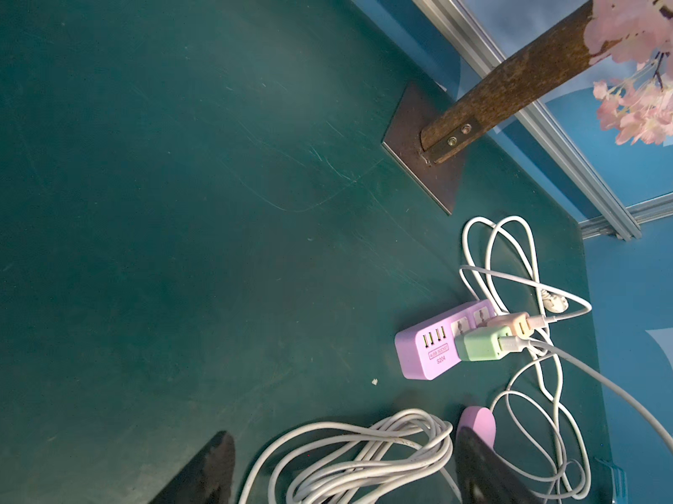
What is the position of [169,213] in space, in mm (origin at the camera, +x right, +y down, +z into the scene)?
(-124, -26, 217)

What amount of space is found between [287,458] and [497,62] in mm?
504

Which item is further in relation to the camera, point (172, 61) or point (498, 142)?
point (498, 142)

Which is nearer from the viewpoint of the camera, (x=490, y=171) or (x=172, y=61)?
(x=172, y=61)

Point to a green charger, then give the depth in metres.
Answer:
(482, 344), 0.278 metres

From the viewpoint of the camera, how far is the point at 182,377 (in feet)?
0.636

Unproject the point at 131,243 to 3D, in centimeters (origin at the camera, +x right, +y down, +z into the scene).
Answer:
(-14.1, -0.4, 20.0)

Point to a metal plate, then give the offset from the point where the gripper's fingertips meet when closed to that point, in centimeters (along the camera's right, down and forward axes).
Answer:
(422, 174), offset (11.4, -15.4, 29.7)

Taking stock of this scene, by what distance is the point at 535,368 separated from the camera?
430mm

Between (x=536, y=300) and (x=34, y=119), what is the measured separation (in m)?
0.642

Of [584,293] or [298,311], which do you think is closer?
[298,311]

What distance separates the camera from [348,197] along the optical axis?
0.314m

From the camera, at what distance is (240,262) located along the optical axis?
23.5 cm

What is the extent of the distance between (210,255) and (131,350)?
3.06 inches

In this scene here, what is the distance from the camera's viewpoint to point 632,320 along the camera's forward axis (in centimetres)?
57.9

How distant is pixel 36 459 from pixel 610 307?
910 millimetres

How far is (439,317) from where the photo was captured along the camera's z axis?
318 millimetres

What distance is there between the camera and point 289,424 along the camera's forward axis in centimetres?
22.2

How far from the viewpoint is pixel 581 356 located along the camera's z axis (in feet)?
1.775
